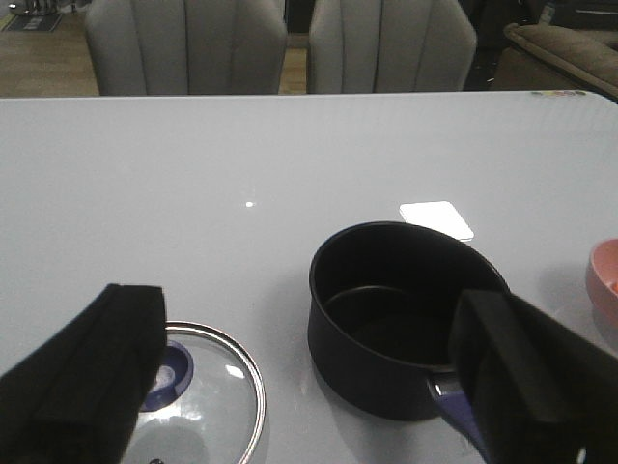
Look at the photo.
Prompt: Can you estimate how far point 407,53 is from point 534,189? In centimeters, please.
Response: 79.7

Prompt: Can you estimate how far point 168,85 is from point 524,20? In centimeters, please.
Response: 153.6

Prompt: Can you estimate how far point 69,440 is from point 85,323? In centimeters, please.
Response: 2.4

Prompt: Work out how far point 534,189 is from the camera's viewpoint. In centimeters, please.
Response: 70.7

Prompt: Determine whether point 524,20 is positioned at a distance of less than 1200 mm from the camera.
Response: no

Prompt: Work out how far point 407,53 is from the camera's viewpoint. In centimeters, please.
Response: 137.9

